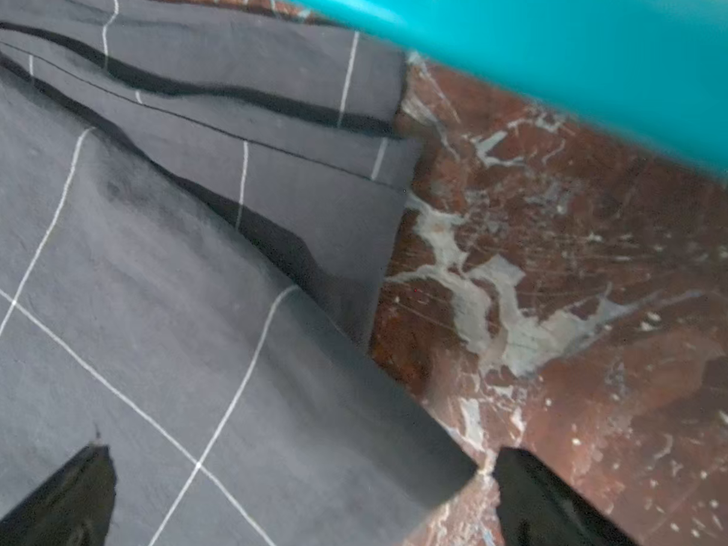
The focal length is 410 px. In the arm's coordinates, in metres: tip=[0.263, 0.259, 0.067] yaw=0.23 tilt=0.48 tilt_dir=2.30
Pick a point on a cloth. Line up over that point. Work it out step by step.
Cloth: pixel (120, 150)
Spot straight below the gripper: (344, 369)
Error right in the picture ≈ -0.091 m
Error up in the picture ≈ 0.078 m
Picture right, in the arm's axes = (cos(yaw), sin(yaw)) = (cos(0.23), sin(0.23)) = (0.974, 0.228)
Picture up, in the arm's axes = (-sin(yaw), cos(yaw)) = (-0.228, 0.974)
Move = error right × picture right + error up × picture up = -0.091 × (0.974, 0.228) + 0.078 × (-0.228, 0.974) = (-0.106, 0.055) m
Goal = tip + move = (0.263, 0.259) + (-0.106, 0.055) = (0.157, 0.314) m
Length of the move = √((-0.106)² + 0.055²) = 0.119 m
Lined up to begin with (within 0.02 m)? 0.119 ≥ 0.02, so no
